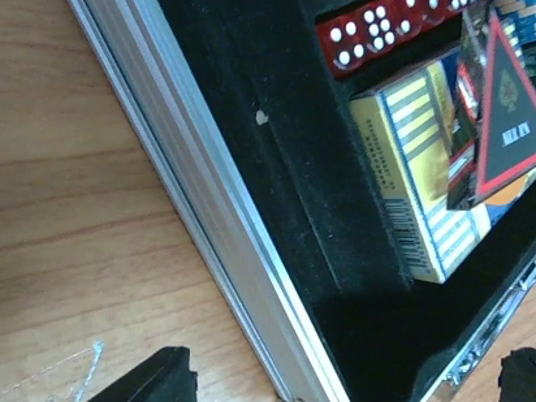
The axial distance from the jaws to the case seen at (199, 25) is 66 millimeters.
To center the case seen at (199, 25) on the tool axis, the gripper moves 39 millimeters to the left and 56 millimeters up.
